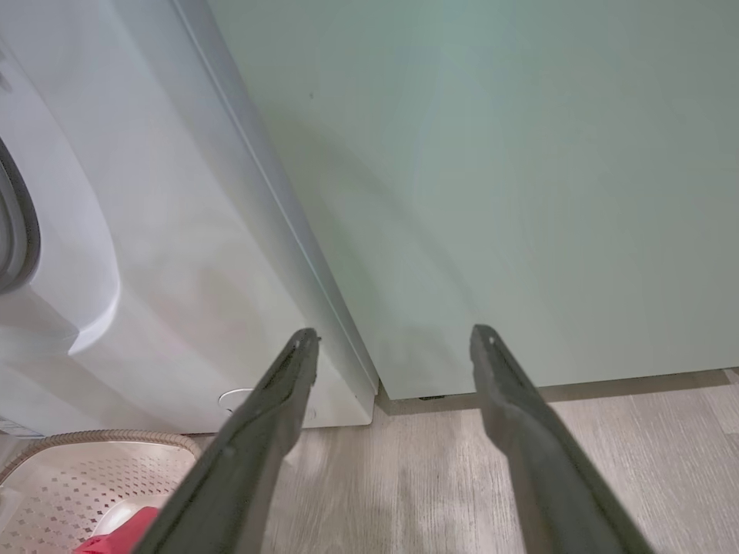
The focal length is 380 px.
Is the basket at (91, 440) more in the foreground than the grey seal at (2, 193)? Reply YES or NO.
NO
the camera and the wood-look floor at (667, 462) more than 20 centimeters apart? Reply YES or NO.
YES
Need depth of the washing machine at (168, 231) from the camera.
~25.4 centimeters
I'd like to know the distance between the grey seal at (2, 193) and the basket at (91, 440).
~28.7 centimeters
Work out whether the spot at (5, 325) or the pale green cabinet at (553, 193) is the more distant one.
the spot at (5, 325)
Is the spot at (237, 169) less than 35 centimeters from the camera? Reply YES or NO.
YES
